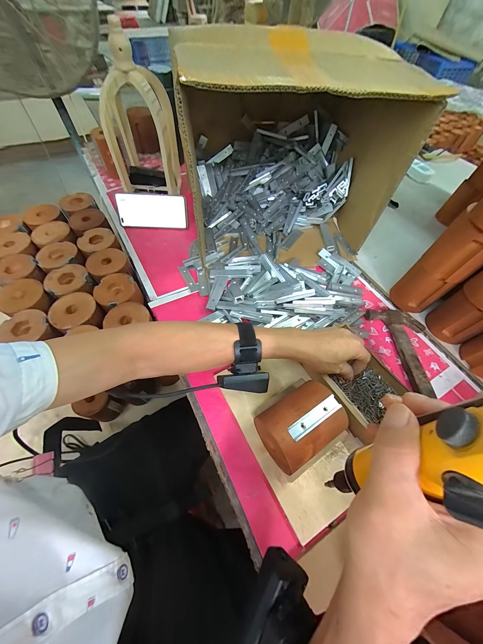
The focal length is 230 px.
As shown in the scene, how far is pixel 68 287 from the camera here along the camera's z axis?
443mm

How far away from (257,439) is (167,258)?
0.421 m

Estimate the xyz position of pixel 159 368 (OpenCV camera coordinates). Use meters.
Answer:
(-0.098, 0.055, 0.274)

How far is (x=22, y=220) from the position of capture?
53.7 centimetres

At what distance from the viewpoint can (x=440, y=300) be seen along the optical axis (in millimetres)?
460

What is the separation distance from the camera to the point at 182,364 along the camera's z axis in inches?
11.00

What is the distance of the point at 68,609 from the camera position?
0.637 ft

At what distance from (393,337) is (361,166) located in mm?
383

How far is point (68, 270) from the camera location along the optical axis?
1.526ft

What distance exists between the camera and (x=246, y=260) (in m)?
0.517

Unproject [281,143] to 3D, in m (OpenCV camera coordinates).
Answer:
(0.105, -0.472, 0.608)

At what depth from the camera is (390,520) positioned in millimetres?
120

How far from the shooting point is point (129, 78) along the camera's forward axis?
40.4cm

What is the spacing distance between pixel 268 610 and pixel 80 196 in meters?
0.805

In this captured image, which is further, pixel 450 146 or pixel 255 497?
pixel 450 146

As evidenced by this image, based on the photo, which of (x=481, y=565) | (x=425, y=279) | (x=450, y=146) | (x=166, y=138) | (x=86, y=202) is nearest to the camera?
(x=481, y=565)

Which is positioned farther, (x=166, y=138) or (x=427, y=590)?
(x=166, y=138)

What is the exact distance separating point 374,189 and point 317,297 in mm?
255

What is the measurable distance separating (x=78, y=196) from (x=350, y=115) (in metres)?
0.681

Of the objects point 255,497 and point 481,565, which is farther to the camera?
point 255,497

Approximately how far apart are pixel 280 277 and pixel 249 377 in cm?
26.0

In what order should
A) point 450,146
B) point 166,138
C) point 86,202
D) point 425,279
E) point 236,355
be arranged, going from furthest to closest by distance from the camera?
point 450,146 > point 86,202 > point 166,138 > point 425,279 > point 236,355

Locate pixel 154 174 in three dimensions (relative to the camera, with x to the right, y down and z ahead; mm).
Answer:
(-215, -367, 571)
